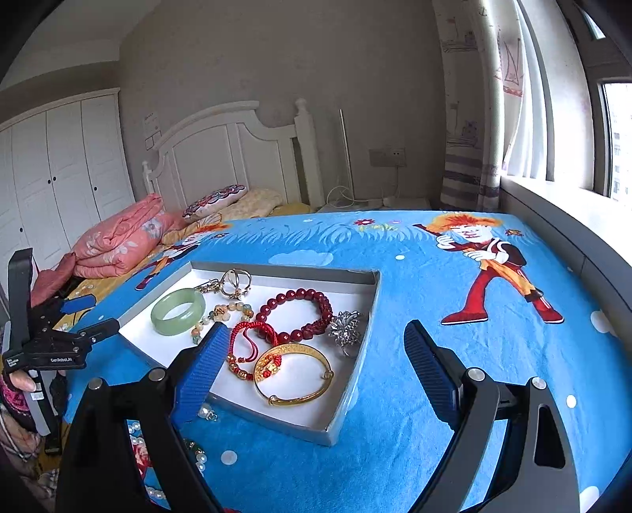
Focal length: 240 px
**Need the camera-distance difference: the point at column 425, row 105 minus the point at column 293, row 270.**
58.4 cm

**Relative to the camera, is the point at column 181, row 80 nearer than the point at column 217, row 389? (Y/N)**
N

**Need depth of the point at column 389, row 419 from the camera.**
13.4 cm

**From the camera's viewpoint, is the point at column 413, row 237 closer in than the point at column 266, row 349? (Y/N)**
N

